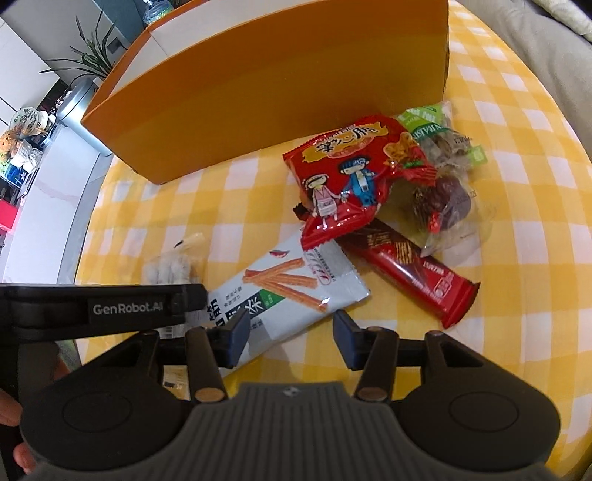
1. Tell me the distance between the camera and the white snack-stick packet at (285, 287).
17.0 centimeters or so.
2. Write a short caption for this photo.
A black gripper reaches toward a pile of packaged snacks on a checkered tablecloth.
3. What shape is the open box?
Rectangular
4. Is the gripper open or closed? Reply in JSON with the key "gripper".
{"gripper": "open"}
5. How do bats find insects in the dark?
Many bats use echolocation, making calls and listening for the echoes.
